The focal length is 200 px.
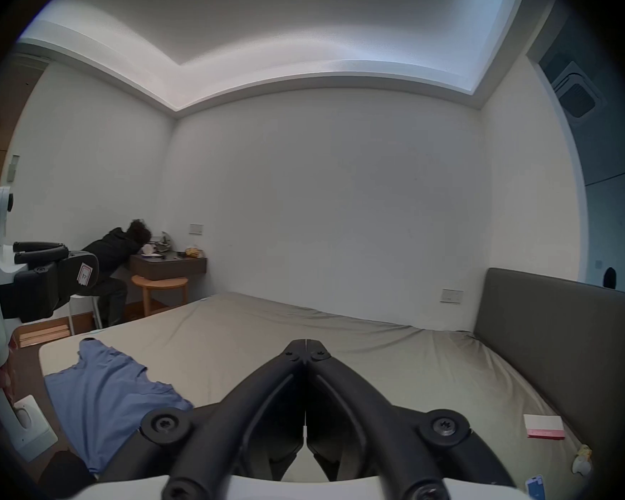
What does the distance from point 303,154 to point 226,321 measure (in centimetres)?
129.3

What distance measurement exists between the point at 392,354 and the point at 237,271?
51.66 inches

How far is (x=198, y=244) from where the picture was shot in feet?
5.62

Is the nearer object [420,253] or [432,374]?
[432,374]

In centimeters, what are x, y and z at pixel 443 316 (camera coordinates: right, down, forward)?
(95.6, 47.8, 123.1)

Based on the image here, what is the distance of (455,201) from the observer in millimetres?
1215

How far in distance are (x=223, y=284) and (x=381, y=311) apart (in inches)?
51.51

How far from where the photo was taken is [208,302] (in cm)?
127.5

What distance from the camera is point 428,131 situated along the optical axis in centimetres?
124.7

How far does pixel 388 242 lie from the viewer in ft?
4.38

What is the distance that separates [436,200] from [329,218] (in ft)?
2.60

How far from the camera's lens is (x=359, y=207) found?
1.38m

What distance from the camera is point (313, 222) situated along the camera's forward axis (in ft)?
4.77

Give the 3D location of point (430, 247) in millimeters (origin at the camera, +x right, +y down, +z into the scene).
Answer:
(819, -20, 1267)

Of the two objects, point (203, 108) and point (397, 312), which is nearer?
point (397, 312)

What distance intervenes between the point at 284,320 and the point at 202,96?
243.9cm

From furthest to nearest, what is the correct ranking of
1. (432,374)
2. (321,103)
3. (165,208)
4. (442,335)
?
(165,208) > (321,103) > (442,335) > (432,374)

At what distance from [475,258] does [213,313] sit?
1.83 m

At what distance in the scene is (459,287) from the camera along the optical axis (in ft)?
3.96

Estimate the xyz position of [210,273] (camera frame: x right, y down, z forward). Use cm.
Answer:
(-92.3, 20.7, 168.3)

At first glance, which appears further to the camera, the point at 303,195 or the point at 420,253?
the point at 303,195

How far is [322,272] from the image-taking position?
144.4 centimetres

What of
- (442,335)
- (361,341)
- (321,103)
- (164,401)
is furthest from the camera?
(321,103)
